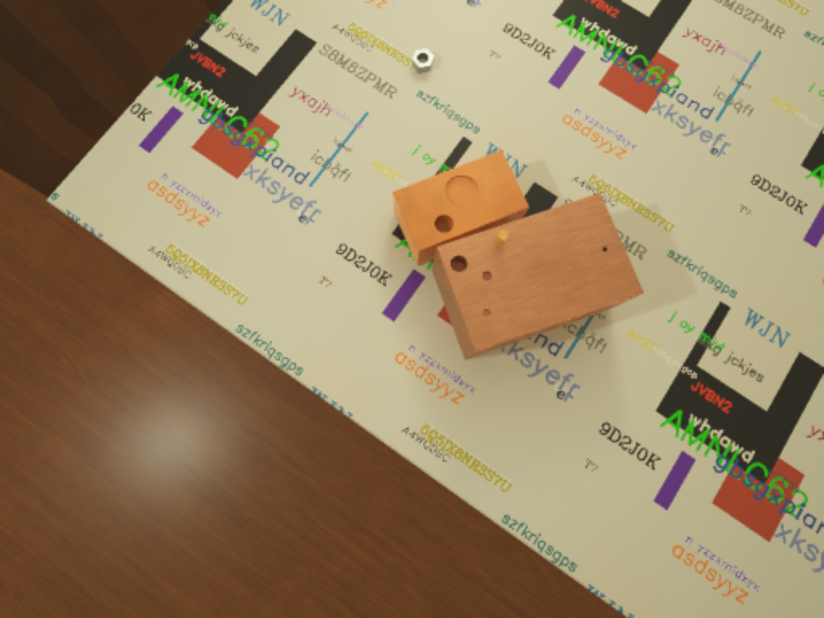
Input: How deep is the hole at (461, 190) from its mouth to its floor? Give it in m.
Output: 0.003 m
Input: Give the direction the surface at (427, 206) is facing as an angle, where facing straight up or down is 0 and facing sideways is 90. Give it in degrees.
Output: 0°
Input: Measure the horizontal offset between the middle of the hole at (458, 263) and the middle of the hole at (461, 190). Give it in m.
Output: 0.074 m
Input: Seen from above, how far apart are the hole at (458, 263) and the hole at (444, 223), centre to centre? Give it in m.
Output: 0.044 m
